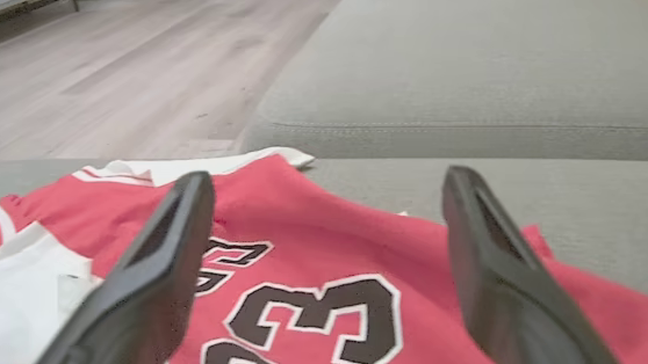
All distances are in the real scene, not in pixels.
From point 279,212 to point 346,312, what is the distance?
0.214 feet

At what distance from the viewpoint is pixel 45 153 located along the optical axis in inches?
55.41

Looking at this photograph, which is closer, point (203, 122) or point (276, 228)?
point (276, 228)

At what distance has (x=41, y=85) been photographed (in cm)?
189.2

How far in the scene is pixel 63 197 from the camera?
0.400m

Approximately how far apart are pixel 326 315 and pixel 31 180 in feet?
1.008

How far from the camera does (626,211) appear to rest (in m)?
0.336

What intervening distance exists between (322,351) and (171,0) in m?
2.989

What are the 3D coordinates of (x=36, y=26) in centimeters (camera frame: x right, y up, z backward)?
(-140.7, 76.5, -274.3)

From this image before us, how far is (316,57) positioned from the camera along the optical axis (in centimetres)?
72.1

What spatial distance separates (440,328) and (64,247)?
21.7 centimetres

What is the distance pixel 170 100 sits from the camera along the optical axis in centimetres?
164.7

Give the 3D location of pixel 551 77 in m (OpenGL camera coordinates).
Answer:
(0.233, 0.108, -0.583)

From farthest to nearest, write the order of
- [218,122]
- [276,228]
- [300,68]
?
1. [218,122]
2. [300,68]
3. [276,228]

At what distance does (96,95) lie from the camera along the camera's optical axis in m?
1.750

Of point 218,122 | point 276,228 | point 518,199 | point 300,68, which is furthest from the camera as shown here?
point 218,122

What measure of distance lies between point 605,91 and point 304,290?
0.425 m

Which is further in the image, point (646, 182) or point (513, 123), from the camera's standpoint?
point (513, 123)

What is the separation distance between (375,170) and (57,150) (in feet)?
3.999

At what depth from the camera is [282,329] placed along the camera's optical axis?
26.1 cm

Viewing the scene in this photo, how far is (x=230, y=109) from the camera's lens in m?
1.538

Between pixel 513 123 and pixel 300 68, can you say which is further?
pixel 300 68

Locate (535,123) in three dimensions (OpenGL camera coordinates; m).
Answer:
(0.205, 0.057, -0.553)
